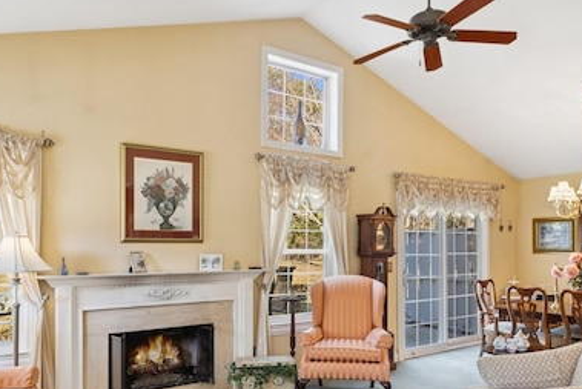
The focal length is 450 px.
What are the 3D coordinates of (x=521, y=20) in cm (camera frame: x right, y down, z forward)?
(207, -153, 418)

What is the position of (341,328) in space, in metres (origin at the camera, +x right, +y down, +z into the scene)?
(0.50, 1.34, 4.29)

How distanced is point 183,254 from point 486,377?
270 cm

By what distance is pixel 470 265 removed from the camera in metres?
6.34

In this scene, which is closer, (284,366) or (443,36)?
(443,36)

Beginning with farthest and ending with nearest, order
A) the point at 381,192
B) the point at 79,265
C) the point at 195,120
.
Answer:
the point at 381,192 > the point at 195,120 > the point at 79,265

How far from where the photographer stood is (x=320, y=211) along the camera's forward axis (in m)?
5.06

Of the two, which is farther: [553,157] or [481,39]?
[553,157]

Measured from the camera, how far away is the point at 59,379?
3309mm

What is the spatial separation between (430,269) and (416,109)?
211 centimetres

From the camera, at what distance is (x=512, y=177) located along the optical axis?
6829mm

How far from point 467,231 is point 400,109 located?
6.72ft

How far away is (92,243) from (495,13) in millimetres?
4028

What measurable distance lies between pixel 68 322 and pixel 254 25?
3.30m

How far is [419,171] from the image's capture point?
5.85 m

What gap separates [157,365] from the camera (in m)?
3.80

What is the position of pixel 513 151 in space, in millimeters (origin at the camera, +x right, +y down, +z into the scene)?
(3057, -561, 6182)

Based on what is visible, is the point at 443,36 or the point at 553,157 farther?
the point at 553,157

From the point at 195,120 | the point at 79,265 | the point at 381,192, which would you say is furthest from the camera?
the point at 381,192

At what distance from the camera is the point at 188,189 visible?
415cm

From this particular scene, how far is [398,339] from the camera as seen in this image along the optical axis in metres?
5.30

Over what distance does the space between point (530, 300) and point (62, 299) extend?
14.2 ft

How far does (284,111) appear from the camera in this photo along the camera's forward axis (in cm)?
502
